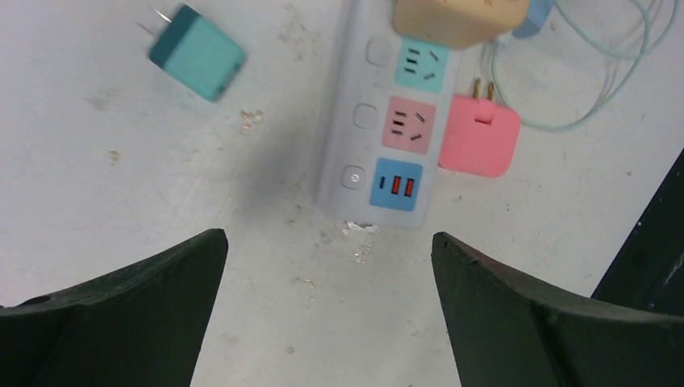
the surface at (546, 214) distance from the surface at (556, 33) - 149 millimeters.
camera depth of the surface at (546, 214) - 306 millimeters.
lens-to-surface at (73, 314) distance - 65 millimeters.
farther object (the surface at (81, 338) | the surface at (432, 168)) - The surface at (432, 168).
depth to the surface at (166, 159) - 245 millimeters.
distance between the surface at (73, 314) and the surface at (81, 338) - 6 millimeters.
the surface at (476, 189) → the surface at (166, 159) length - 241 millimeters.
